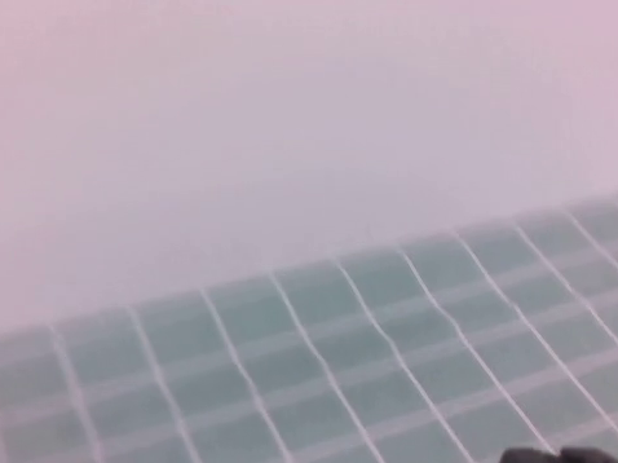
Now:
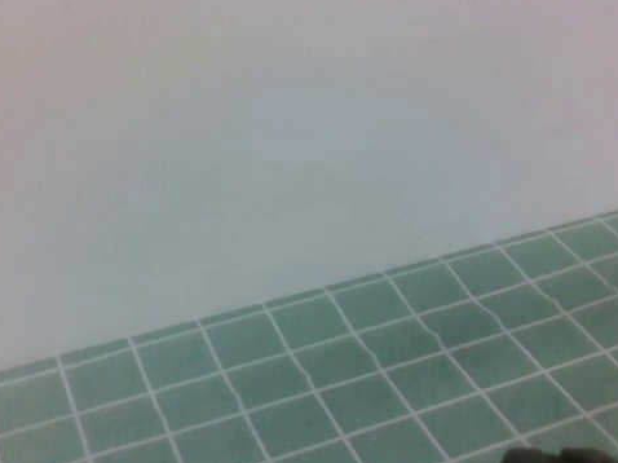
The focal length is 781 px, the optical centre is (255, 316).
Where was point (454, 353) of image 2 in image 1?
[408, 360]
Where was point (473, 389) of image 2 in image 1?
[424, 405]
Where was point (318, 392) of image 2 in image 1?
[260, 402]
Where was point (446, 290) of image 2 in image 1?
[402, 283]
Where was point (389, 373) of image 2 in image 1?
[338, 381]
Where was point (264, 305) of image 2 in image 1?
[202, 292]
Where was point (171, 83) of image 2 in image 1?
[108, 43]
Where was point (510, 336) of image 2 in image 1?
[466, 344]
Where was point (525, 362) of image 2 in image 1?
[482, 376]
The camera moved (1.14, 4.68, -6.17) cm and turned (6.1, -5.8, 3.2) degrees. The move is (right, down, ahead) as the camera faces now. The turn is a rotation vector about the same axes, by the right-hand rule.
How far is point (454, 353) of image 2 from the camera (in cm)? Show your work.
In image 1: (408, 360)
Lens distortion: small
Without the rotation = (408, 360) rotated by (-6.1, 5.8, -3.2) degrees = (499, 435)
Disparity in y = 435 - 353 = 82 px
Pixels from centre = 435 - 316 = 119 px
Depth = (focal length * move down - pixels from centre * move ahead) / disparity = (781 * 4.68 - 119 * (-6.17)) / 82 = (3655.08 - (-734.23)) / 82 = 4389.31 / 82 = 53.5 cm
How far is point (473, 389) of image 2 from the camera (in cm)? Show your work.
In image 1: (424, 405)
Lens distortion: small
Without the rotation = (424, 405) rotated by (-6.1, 5.8, -3.2) degrees = (520, 482)
Disparity in y = 482 - 389 = 93 px
Pixels from centre = 482 - 316 = 166 px
Depth = (focal length * move down - pixels from centre * move ahead) / disparity = (781 * 4.68 - 166 * (-6.17)) / 93 = (3655.08 - (-1024.22)) / 93 = 4679.3 / 93 = 50.3 cm
